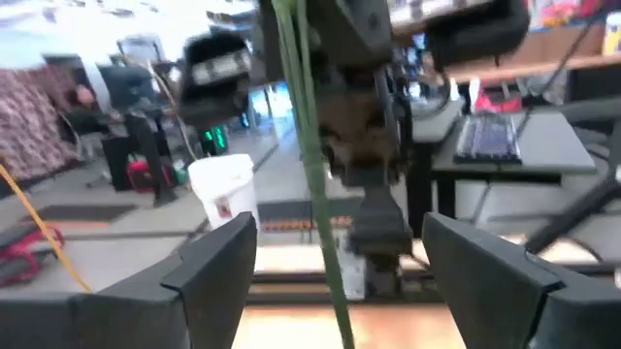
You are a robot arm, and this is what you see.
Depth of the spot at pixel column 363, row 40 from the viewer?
Looks like 0.146 m.
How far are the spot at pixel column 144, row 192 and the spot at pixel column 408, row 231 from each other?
It's about 4.004 m.
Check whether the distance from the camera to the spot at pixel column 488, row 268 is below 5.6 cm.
No.
